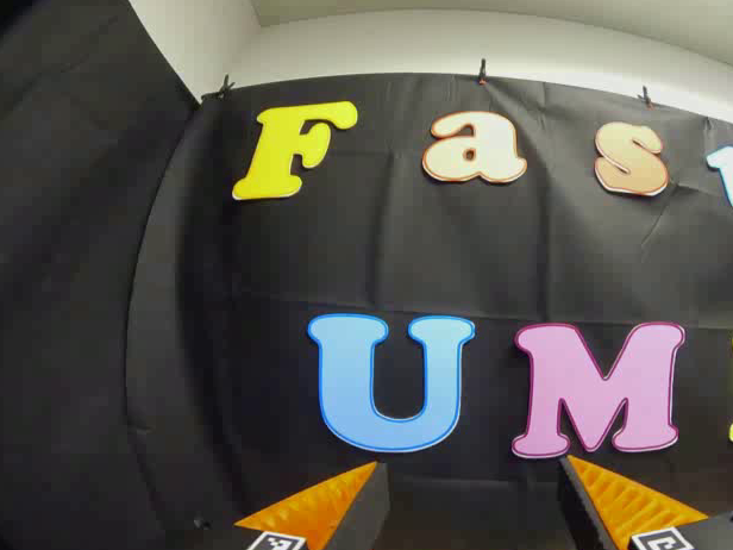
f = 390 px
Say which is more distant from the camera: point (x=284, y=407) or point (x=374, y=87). Point (x=374, y=87)
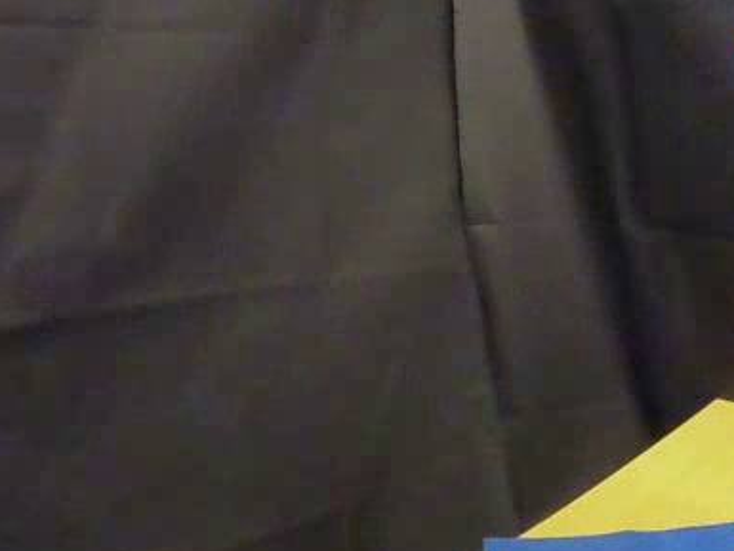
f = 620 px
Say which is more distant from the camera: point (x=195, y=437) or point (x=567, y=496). Point (x=567, y=496)
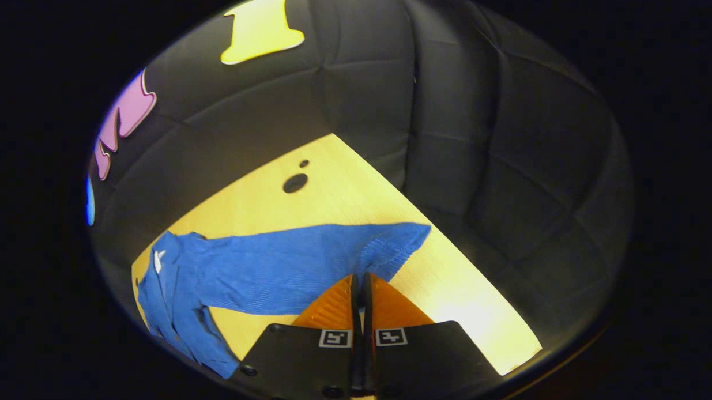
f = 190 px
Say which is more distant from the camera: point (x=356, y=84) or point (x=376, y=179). Point (x=356, y=84)
